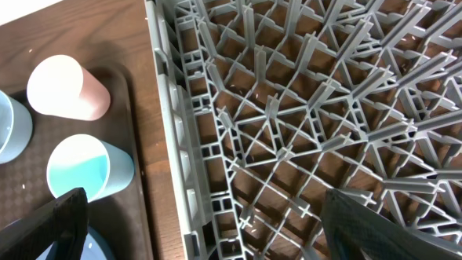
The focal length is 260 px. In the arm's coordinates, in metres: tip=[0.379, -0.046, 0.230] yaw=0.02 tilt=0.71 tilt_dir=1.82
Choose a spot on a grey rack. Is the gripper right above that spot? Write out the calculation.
Grey rack: at (384, 95)
Where the gripper would land: (245, 193)
Error right in the picture: about 0.168 m
Error up in the picture: about 0.112 m
Picture right, in the arm's axes = (cos(yaw), sin(yaw)) = (cos(0.02), sin(0.02)) = (1.000, 0.020)
Picture up, in the arm's axes = (-sin(yaw), cos(yaw)) = (-0.020, 1.000)
Move = error right * picture right + error up * picture up = 0.168 * (1.000, 0.020) + 0.112 * (-0.020, 1.000) = (0.166, 0.115) m
New position = tip + move = (0.379, -0.046) + (0.166, 0.115) = (0.545, 0.069) m
Length of the move = sqrt(0.166^2 + 0.115^2) = 0.202 m
Lined up (within 0.02 m)? 0.202 >= 0.02, so no
